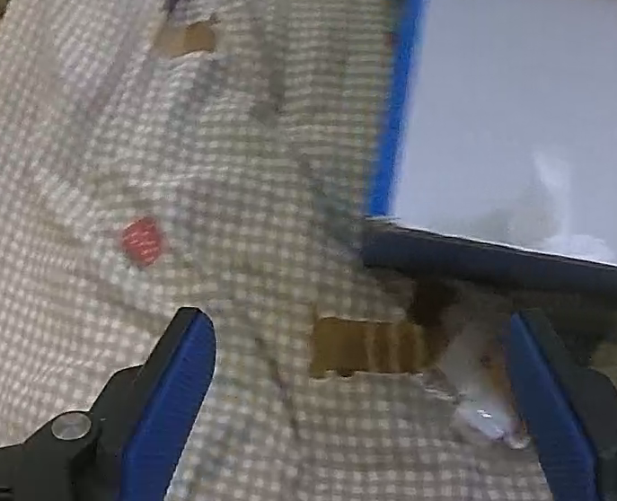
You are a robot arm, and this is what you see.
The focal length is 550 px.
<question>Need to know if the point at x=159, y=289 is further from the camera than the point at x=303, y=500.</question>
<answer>yes</answer>
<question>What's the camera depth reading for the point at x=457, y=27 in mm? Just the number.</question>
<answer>269</answer>
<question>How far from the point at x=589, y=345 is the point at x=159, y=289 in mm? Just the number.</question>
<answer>193</answer>
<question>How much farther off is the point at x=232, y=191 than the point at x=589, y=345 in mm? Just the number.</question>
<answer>41</answer>
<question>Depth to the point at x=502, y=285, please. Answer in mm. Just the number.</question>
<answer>229</answer>
